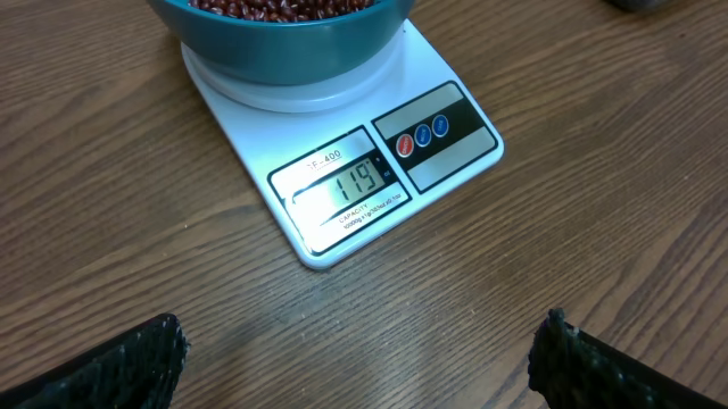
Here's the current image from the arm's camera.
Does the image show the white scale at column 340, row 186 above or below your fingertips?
Above.
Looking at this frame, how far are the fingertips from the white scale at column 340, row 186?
0.131 meters.
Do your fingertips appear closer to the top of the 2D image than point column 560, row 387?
Yes.
